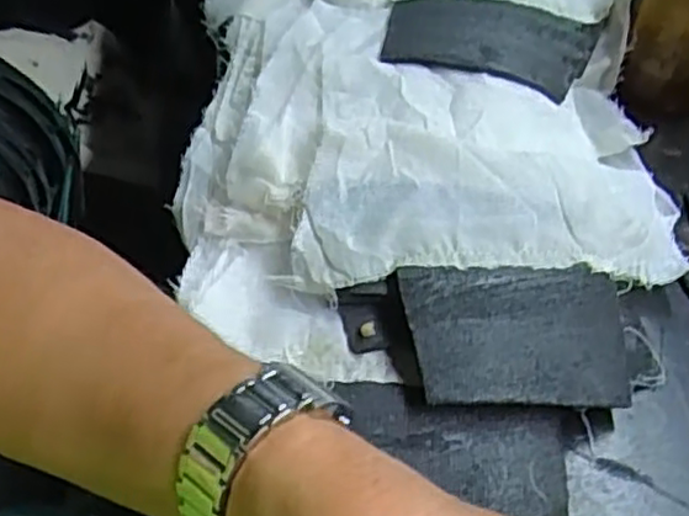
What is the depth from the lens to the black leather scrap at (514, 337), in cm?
34.6
